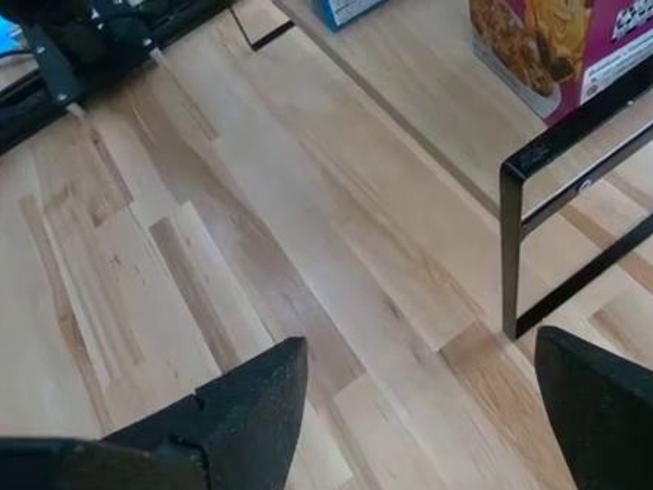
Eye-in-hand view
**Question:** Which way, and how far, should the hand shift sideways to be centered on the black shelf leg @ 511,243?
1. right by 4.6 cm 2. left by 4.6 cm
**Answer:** 1

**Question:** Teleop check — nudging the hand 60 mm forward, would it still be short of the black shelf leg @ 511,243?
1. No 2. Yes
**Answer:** 2

